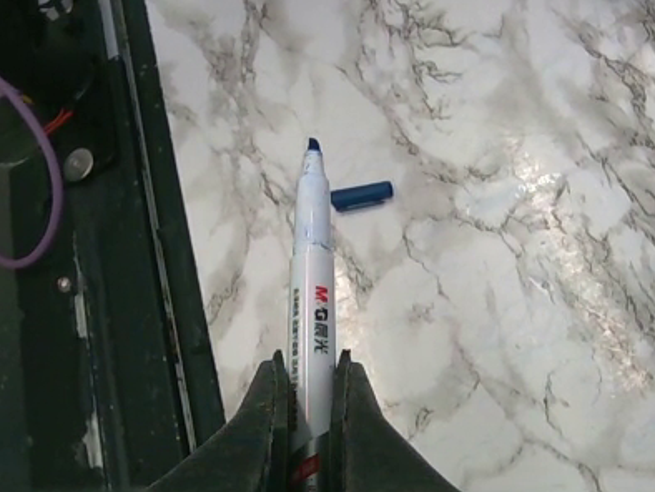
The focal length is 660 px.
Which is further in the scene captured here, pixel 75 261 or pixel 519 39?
pixel 75 261

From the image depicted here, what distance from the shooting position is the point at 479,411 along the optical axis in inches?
13.93

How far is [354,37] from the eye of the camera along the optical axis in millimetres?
483

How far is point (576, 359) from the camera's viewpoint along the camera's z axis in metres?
0.344

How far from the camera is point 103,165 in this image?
1.750ft

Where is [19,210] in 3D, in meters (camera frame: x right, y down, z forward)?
(-0.259, -0.030, 0.558)

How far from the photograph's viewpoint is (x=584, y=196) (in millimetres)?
374

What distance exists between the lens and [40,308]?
0.508m

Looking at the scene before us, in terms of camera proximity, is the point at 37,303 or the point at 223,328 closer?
the point at 223,328

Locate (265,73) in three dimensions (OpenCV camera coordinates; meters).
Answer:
(-0.047, -0.129, 0.505)

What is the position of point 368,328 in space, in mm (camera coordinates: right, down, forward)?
(25, 51, 398)

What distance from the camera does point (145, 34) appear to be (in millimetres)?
579

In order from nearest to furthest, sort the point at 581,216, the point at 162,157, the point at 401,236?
the point at 581,216
the point at 401,236
the point at 162,157

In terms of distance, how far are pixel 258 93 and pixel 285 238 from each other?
0.124 metres

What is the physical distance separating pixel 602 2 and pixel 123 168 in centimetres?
36.6

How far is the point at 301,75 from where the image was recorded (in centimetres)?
49.0

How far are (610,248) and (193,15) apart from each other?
1.271 ft

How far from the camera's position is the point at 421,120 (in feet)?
1.429

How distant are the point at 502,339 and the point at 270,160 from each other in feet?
0.694

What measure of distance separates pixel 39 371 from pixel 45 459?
6.7 centimetres

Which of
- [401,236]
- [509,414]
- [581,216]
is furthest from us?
[401,236]

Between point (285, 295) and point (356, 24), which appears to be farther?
point (356, 24)

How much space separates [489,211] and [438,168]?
4.6cm
